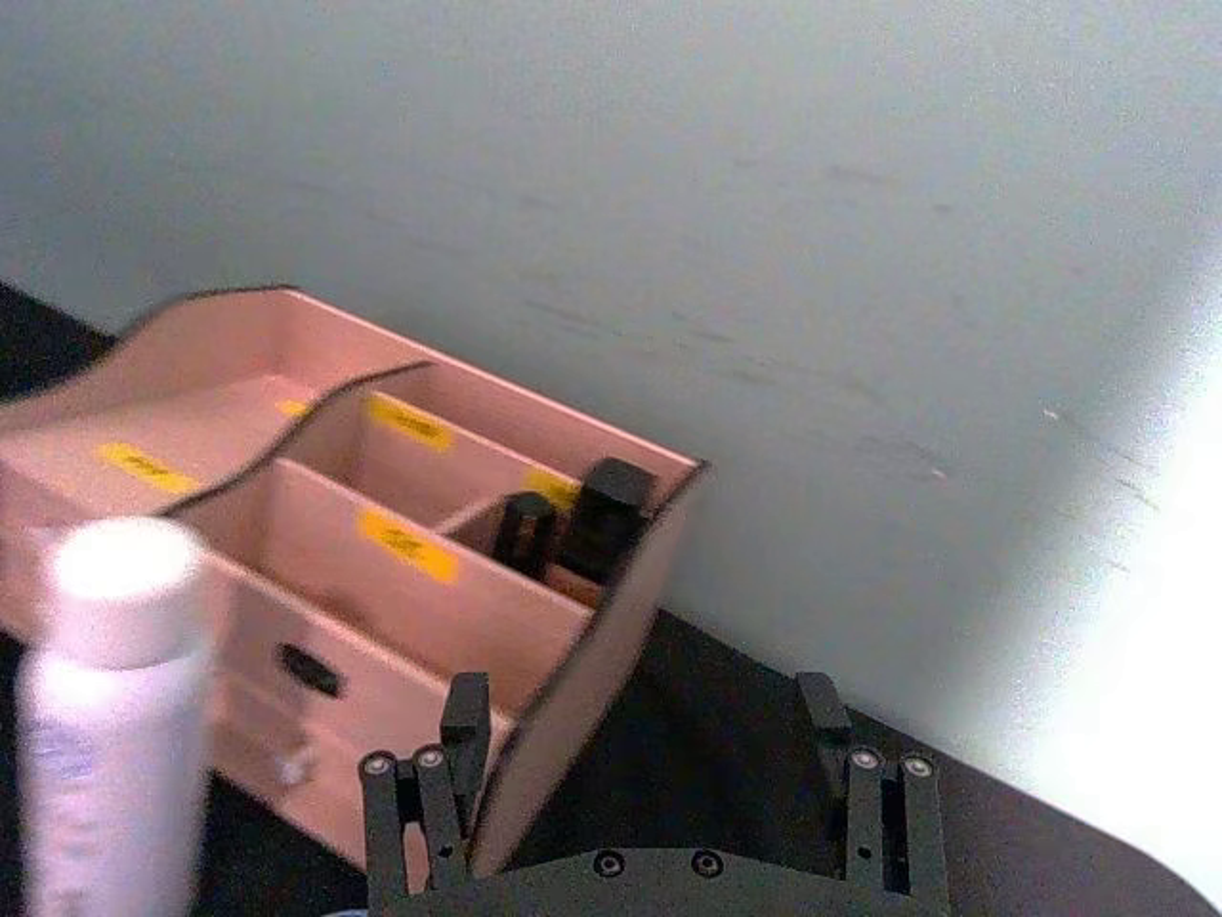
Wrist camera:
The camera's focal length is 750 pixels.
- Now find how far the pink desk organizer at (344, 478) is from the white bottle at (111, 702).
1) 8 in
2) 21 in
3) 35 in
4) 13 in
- 1
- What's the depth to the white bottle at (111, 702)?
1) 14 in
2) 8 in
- 2
